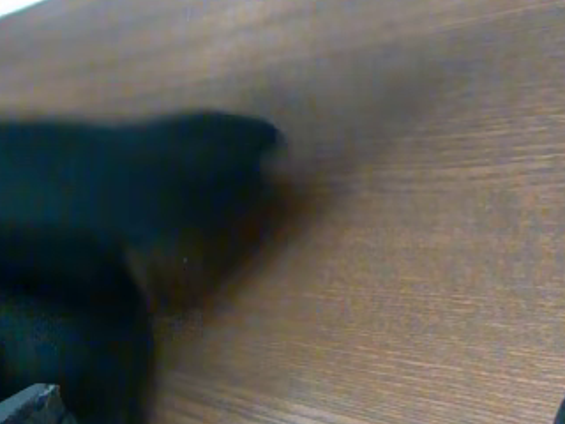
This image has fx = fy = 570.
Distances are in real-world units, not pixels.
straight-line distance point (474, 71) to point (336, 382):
20.5 centimeters
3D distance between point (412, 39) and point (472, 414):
23.0 centimeters
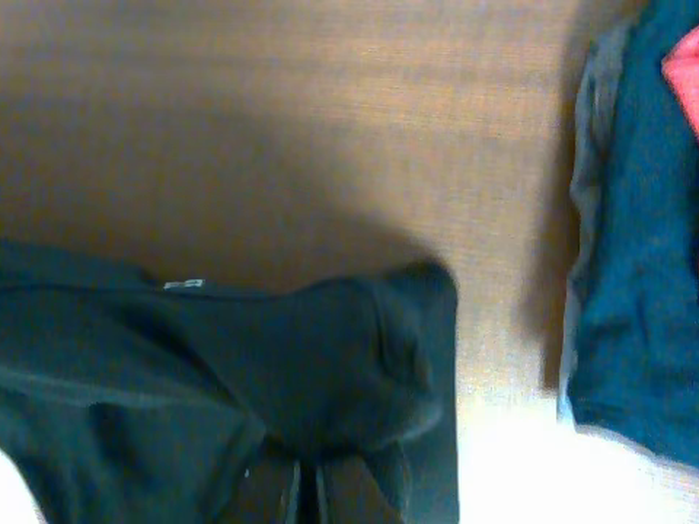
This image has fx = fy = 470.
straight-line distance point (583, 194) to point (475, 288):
9.1 centimeters
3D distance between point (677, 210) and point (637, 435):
12.8 centimeters
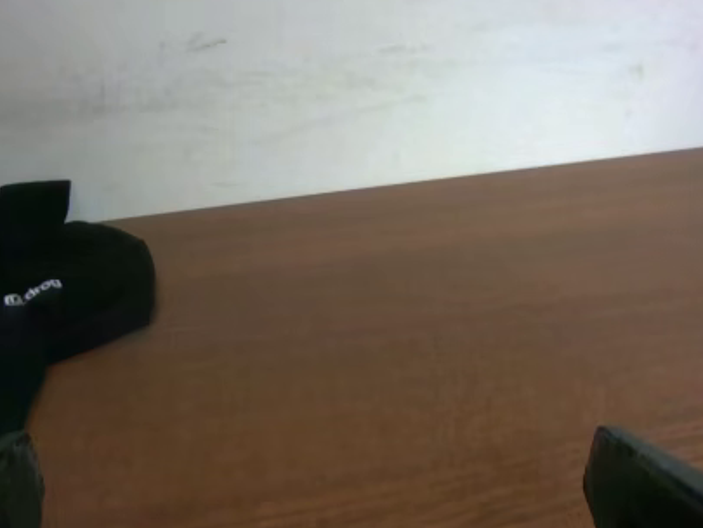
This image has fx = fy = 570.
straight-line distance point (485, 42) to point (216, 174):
31.2 centimeters
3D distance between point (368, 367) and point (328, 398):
3.7 centimeters
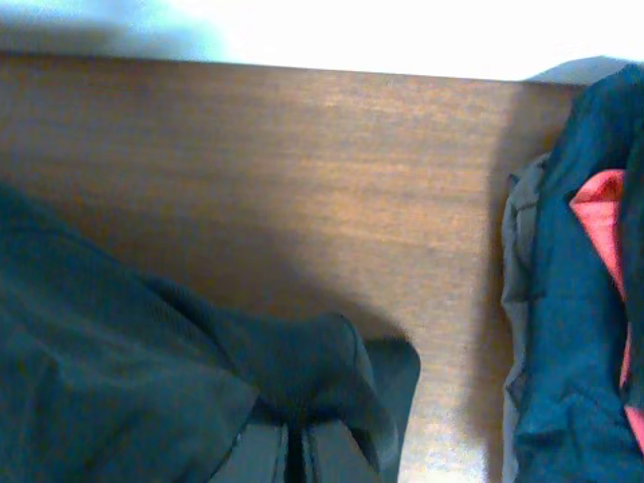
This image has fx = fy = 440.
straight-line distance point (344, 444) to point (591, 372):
27.1 centimeters
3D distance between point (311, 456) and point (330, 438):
0.5 centimeters
